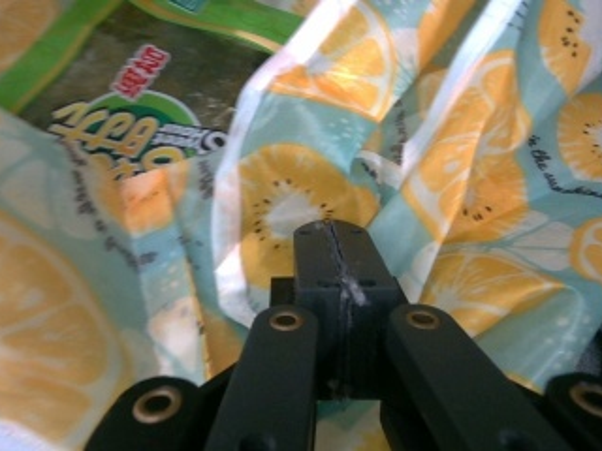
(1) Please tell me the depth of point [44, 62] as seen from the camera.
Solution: around 15.1 cm
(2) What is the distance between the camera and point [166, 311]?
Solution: around 11.2 cm
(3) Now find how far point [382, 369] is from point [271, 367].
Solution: around 2.9 cm
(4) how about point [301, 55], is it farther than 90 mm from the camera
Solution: yes
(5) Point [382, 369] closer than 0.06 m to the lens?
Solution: no
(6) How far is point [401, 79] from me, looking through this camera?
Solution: around 13.2 cm
